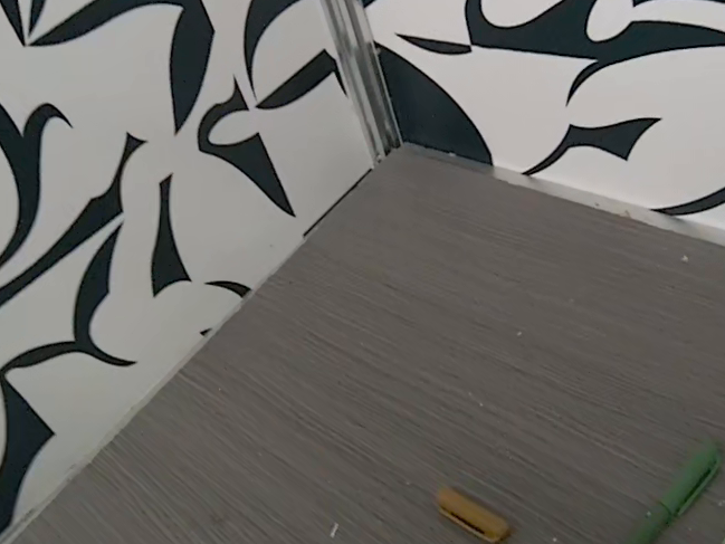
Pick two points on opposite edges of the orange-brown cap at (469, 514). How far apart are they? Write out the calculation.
Real span ≈ 5.8 cm
Edges: (436, 495), (508, 537)
Span in pixels = √((508 - 436)² + (537 - 495)²) = 83 px
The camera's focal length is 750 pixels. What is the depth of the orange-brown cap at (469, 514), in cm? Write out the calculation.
Distance from the camera = focal length · real span / span in pixels = 750 · 5.8 / 83 = 52.4 cm
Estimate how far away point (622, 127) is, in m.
0.69
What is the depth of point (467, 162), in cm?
83.7
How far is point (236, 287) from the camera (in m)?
0.83
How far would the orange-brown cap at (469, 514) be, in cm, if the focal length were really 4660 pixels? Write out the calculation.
Distance from the camera = focal length · real span / span in pixels = 4660 · 5.8 / 83 = 325.6 cm
